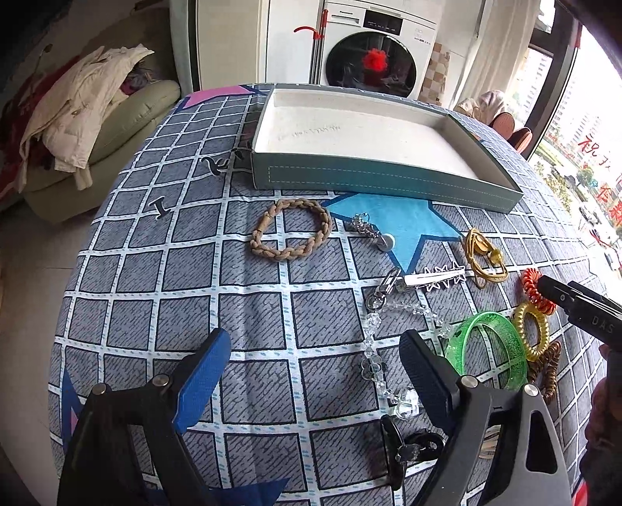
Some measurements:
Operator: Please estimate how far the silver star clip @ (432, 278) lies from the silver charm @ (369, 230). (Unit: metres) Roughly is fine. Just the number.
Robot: 0.05
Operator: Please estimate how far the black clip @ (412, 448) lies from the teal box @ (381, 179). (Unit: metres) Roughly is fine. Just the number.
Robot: 0.19
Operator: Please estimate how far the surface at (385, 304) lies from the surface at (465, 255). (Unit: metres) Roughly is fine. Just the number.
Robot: 0.09
